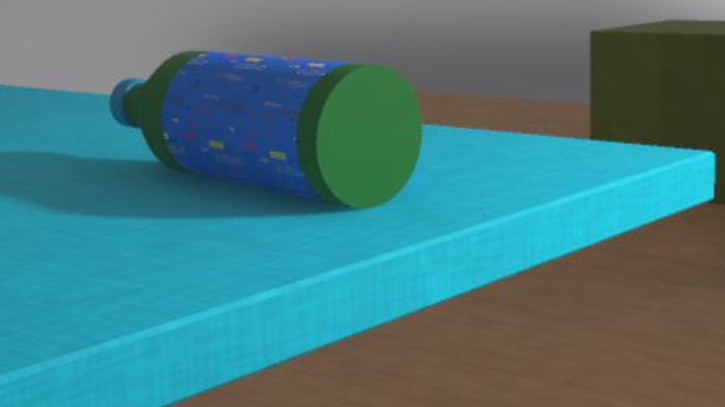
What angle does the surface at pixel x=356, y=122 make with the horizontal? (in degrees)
90 degrees.
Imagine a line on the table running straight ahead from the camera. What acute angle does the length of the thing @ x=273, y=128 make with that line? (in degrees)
42 degrees.
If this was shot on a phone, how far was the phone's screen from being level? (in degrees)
78 degrees.
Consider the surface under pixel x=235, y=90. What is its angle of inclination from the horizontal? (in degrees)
54 degrees.
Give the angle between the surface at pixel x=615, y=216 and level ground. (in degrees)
90 degrees.
